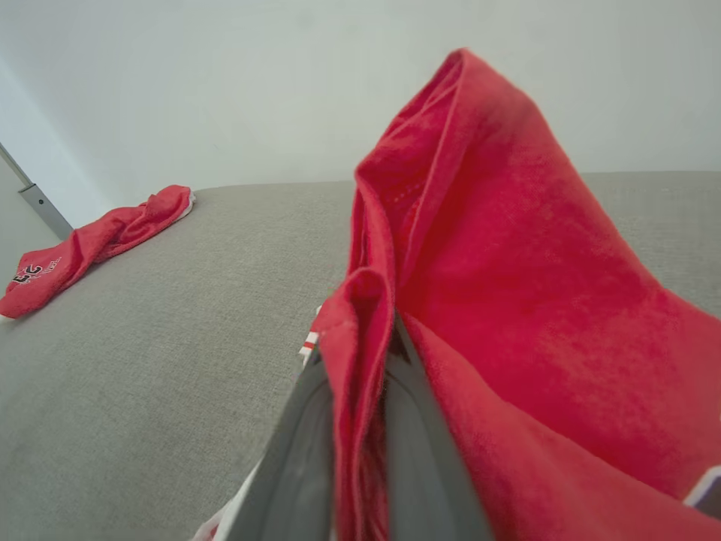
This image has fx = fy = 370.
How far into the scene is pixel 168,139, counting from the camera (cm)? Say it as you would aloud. eighty-one centimetres
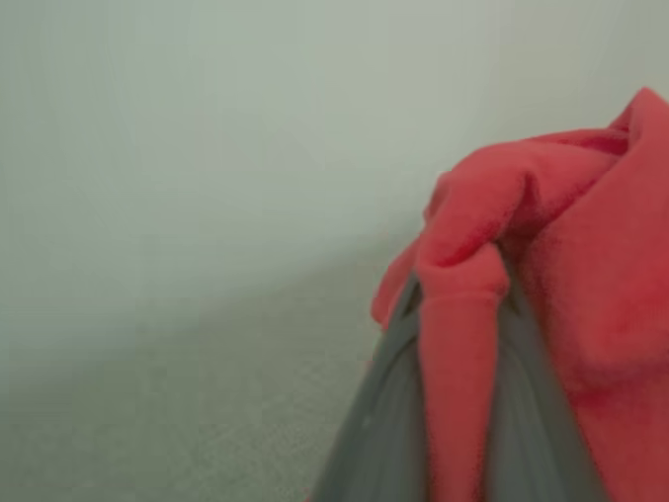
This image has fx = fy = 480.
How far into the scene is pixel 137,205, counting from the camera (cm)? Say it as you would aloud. forty-six centimetres
